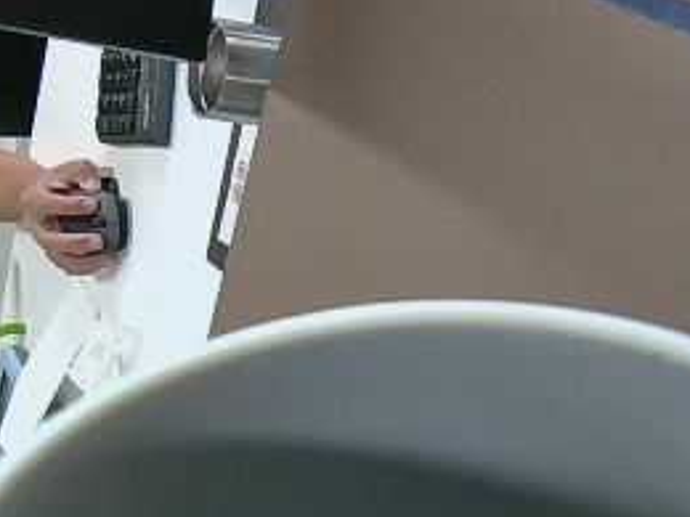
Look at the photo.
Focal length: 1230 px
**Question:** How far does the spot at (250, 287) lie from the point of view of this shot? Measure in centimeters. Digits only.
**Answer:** 68.0

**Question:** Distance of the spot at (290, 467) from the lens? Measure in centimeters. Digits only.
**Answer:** 13.0

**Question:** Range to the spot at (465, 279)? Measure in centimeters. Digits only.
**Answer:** 51.8

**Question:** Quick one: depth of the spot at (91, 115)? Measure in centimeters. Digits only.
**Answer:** 119.0

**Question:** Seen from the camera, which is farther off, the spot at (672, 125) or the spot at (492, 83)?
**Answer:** spot at (492, 83)

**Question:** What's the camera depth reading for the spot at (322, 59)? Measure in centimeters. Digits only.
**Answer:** 62.9

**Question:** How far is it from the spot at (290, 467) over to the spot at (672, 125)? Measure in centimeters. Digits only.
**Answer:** 32.6

